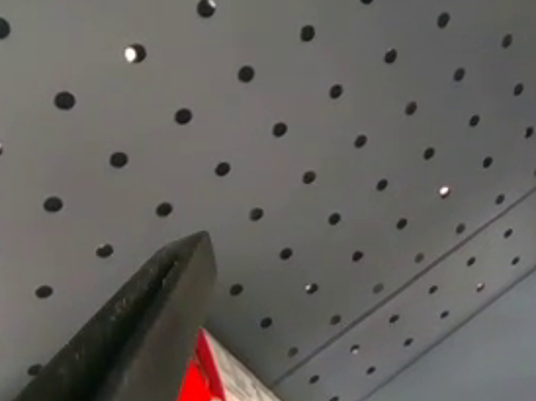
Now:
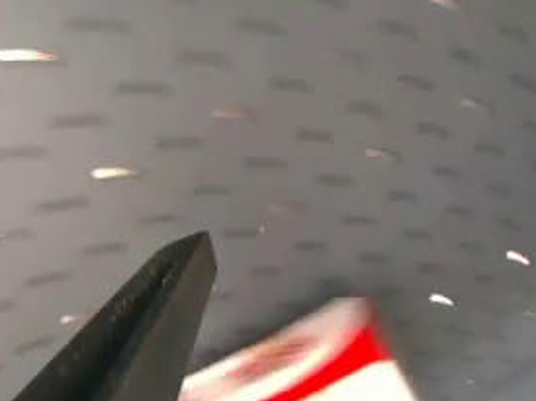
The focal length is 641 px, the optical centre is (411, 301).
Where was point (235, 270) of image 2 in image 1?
[2, 302]
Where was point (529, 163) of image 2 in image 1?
[395, 108]
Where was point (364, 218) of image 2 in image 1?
[177, 207]
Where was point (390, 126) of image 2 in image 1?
[184, 80]
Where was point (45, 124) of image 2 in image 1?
out of view
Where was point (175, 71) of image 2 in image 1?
out of view
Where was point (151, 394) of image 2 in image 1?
on the gripper
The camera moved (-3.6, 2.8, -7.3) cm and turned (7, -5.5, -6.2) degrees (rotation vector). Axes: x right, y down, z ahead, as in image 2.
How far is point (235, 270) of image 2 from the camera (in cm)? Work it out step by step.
Same point in image 1: (2, 302)
Lens distortion: small
Corrected for the turn = (2, 302) rotated by (-7, 5.5, 6.2) degrees = (81, 340)
Disparity in x = 81 - 235 = -154 px
Pixels from centre = 81 - 411 = -330 px
Depth = (focal length · move right - pixels from centre · move ahead) / disparity = (641 · (-3.6) - (-330) · (-7.3)) / (-154) = (-2307.6 - 2409) / (-154) = -4716.6 / (-154) = 30.6 cm
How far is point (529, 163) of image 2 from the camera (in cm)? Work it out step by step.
Same point in image 1: (395, 108)
Lens distortion: small
Corrected for the turn = (395, 108) rotated by (-7, 5.5, 6.2) degrees = (472, 193)
Disparity in x = 472 - 529 = -57 px
Pixels from centre = 472 - 411 = 61 px
Depth = (focal length · move right - pixels from centre · move ahead) / disparity = (641 · (-3.6) - 61 · (-7.3)) / (-57) = (-2307.6 - (-445.3)) / (-57) = -1862.3 / (-57) = 32.7 cm
